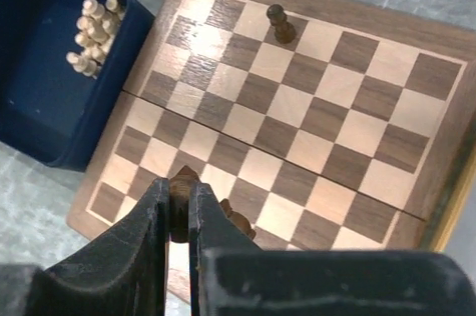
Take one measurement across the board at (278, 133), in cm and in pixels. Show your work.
Actual size ≈ 28.9 cm
Edges: (121, 94), (446, 176)
Apparent size = √((446 - 121)² + (176 - 94)²) = 335 px
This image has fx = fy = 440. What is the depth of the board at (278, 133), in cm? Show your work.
Depth = focal length × actual size / apparent size = 440 × 28.9 / 335 = 38.0 cm
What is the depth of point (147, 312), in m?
0.077
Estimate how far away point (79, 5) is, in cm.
50.4
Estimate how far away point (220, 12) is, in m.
0.406
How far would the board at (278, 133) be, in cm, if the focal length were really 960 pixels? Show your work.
Depth = focal length × actual size / apparent size = 960 × 28.9 / 335 = 82.8 cm
